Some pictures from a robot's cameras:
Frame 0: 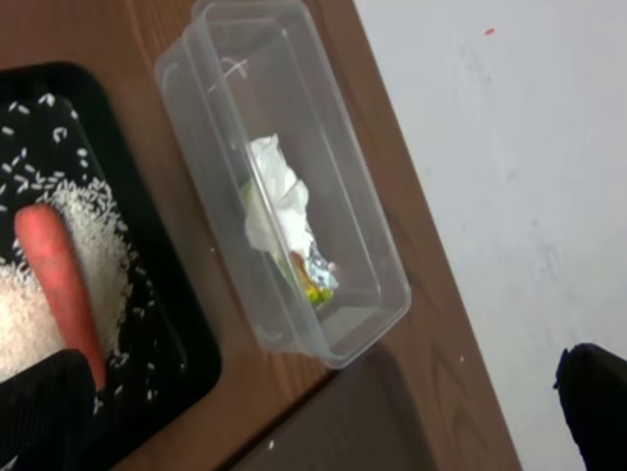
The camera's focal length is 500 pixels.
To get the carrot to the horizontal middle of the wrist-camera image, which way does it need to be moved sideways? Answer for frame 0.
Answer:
right
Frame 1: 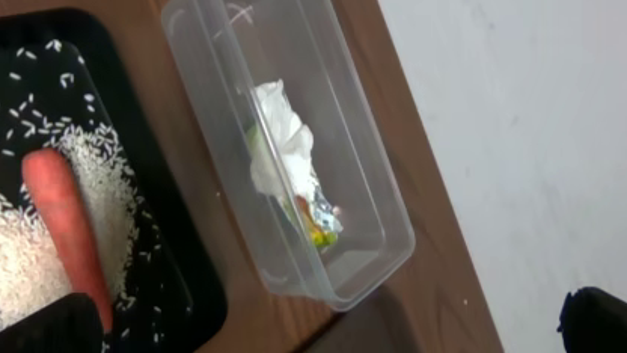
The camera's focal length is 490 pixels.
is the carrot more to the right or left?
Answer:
left
